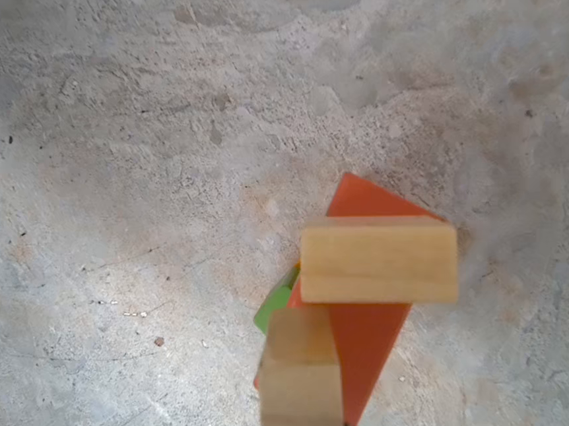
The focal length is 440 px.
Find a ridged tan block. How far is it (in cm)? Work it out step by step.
Location: (370, 260)
Endpoints: (301, 261), (456, 259)
Size in pixels = √((456 - 301)² + (261 - 259)²) = 155 px
True size ≈ 3.0 cm
Distance = focal length × true size / size in pixels = 440 × 3.0 / 155 = 8.5 cm
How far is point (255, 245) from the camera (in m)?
0.18
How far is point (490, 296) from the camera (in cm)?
17.2
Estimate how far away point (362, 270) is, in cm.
8.5
